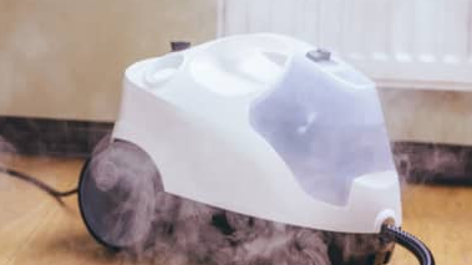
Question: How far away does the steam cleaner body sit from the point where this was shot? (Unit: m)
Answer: 1.98

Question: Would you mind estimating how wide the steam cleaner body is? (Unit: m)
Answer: 0.23

